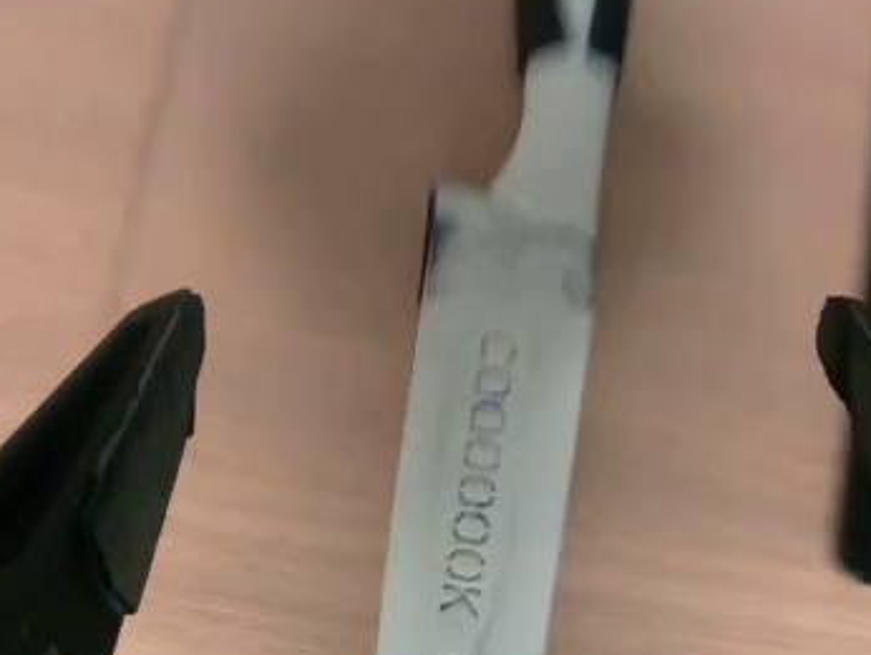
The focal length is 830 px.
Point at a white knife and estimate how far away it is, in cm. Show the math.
Pixel: (507, 285)
Endpoints: (420, 319), (590, 341)
Span in the image = √((590 − 420)² + (341 − 319)²) = 171 px
True span ≈ 4.2 cm
Depth = focal length × true span ÷ span in the image = 830 × 4.2 ÷ 171 = 20.4 cm
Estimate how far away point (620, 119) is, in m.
0.221
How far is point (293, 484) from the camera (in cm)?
20.6
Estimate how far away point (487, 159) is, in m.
0.219
